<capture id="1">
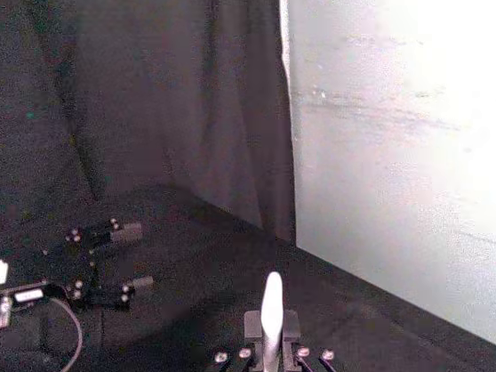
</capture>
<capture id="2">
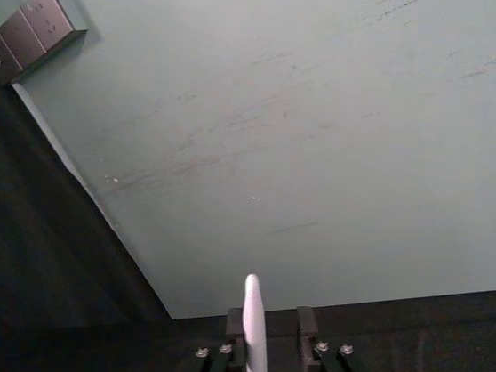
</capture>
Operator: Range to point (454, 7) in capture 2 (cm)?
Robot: around 48.9 centimetres
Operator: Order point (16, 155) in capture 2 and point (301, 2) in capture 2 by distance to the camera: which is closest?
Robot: point (301, 2) in capture 2
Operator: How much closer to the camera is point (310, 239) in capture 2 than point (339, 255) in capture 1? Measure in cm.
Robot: 16.0 centimetres
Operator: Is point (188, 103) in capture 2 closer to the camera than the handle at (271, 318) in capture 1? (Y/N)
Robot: N
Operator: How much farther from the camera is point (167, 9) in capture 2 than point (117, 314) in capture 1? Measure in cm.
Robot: 17.3 centimetres
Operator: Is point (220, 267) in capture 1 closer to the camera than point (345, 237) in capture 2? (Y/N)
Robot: Y
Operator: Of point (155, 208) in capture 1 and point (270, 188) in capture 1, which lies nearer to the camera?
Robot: point (155, 208) in capture 1
